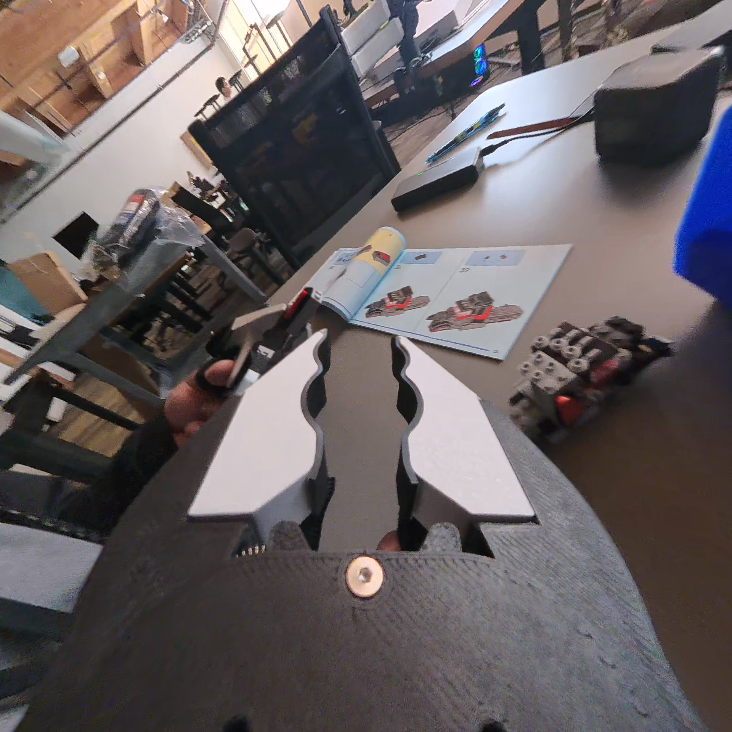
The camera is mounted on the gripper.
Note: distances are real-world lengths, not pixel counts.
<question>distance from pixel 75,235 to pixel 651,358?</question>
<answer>4504 millimetres</answer>
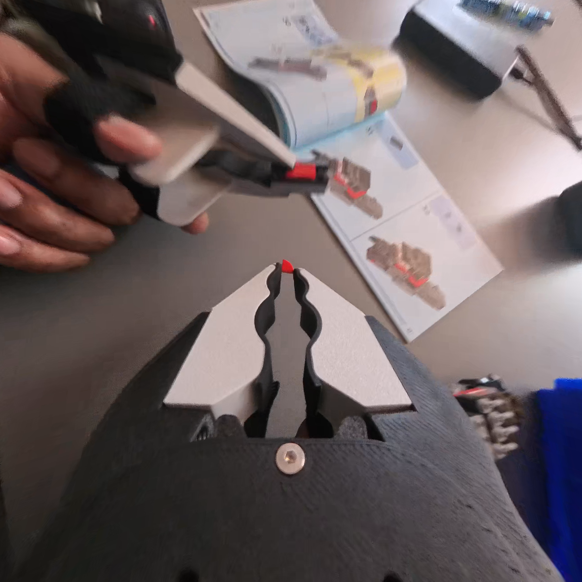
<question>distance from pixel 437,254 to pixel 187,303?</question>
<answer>216 millimetres</answer>
